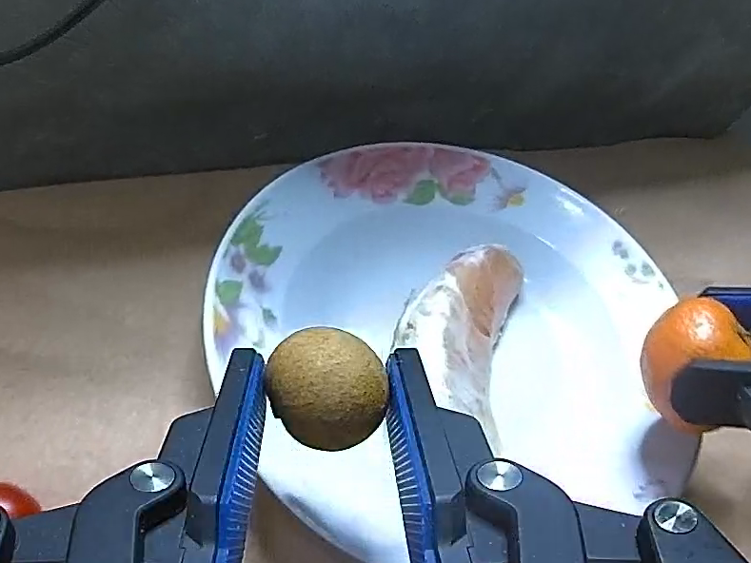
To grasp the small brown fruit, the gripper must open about 23 mm.
